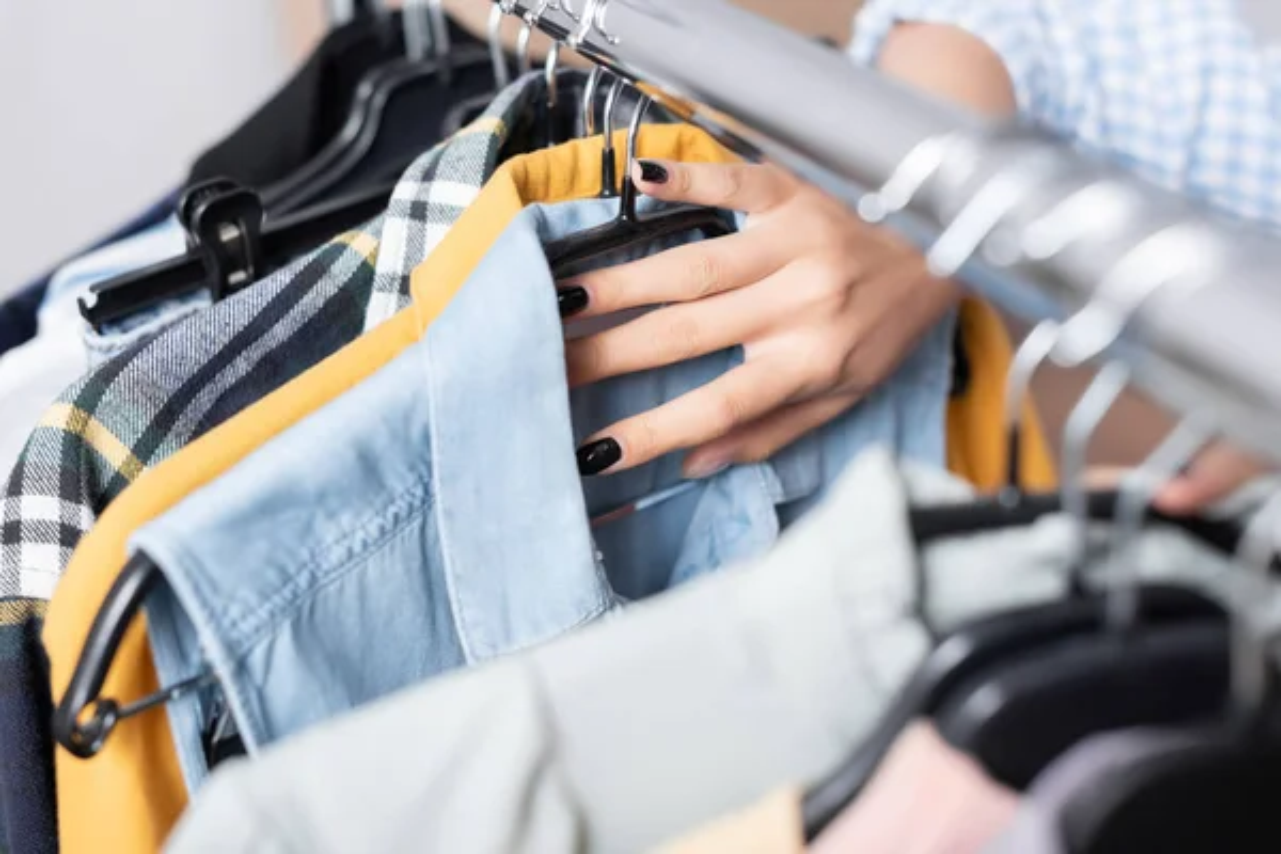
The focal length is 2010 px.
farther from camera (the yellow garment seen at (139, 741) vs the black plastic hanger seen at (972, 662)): the yellow garment
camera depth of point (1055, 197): 0.631 meters
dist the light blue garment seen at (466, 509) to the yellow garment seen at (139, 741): 0.165 meters
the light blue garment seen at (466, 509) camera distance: 0.858 meters
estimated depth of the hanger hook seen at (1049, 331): 0.650 meters
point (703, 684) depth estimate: 0.721 meters
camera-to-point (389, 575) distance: 0.857 meters
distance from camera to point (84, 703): 0.787 meters
